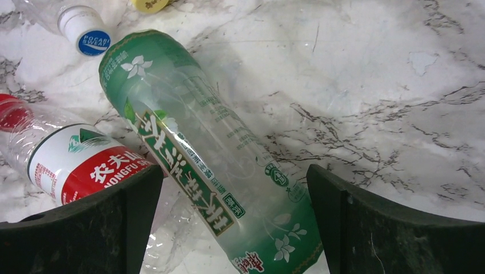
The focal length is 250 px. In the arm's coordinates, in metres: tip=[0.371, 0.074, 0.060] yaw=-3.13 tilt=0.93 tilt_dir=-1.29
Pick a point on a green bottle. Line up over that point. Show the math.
Green bottle: pixel (253, 205)
Spot straight below the gripper: (232, 169)
Offset right in the image: about 0.017 m
Offset up in the image: about -0.018 m
Image right, in the arm's axes = (cos(yaw), sin(yaw)) = (cos(-3.13), sin(-3.13)) = (-1.000, -0.012)
Image up, in the arm's axes = (-sin(yaw), cos(yaw)) = (0.012, -1.000)
Move = offset right * image right + offset up * image up = 0.017 * (-1.000, -0.012) + (-0.018) * (0.012, -1.000) = (-0.017, 0.018) m
Target = tip + move = (0.371, 0.074) + (-0.017, 0.018) = (0.354, 0.092) m
Distance to move = sqrt((-0.017)^2 + 0.018^2) = 0.025 m
Lined up before the move (within 0.02 m)? 0.025 >= 0.02, so no
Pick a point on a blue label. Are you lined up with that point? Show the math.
Blue label: pixel (95, 42)
Spot straight below the gripper: (232, 169)
Offset right in the image: about -0.120 m
Offset up in the image: about 0.094 m
Image right, in the arm's axes = (cos(yaw), sin(yaw)) = (cos(-3.13), sin(-3.13)) = (-1.000, -0.012)
Image up, in the arm's axes = (-sin(yaw), cos(yaw)) = (0.012, -1.000)
Move = offset right * image right + offset up * image up = -0.120 * (-1.000, -0.012) + 0.094 * (0.012, -1.000) = (0.121, -0.093) m
Target = tip + move = (0.371, 0.074) + (0.121, -0.093) = (0.492, -0.019) m
Distance to move = sqrt(0.121^2 + (-0.093)^2) = 0.153 m
Lined up (within 0.02 m)? 0.153 >= 0.02, so no
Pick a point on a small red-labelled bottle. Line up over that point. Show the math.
Small red-labelled bottle: pixel (73, 161)
Spot straight below the gripper: (232, 169)
Offset right in the image: about -0.114 m
Offset up in the image: about 0.002 m
Image right, in the arm's axes = (cos(yaw), sin(yaw)) = (cos(-3.13), sin(-3.13)) = (-1.000, -0.012)
Image up, in the arm's axes = (-sin(yaw), cos(yaw)) = (0.012, -1.000)
Move = offset right * image right + offset up * image up = -0.114 * (-1.000, -0.012) + 0.002 * (0.012, -1.000) = (0.114, -0.001) m
Target = tip + move = (0.371, 0.074) + (0.114, -0.001) = (0.485, 0.073) m
Distance to move = sqrt(0.114^2 + (-0.001)^2) = 0.114 m
Lined up before the move (within 0.02 m)? 0.114 >= 0.02, so no
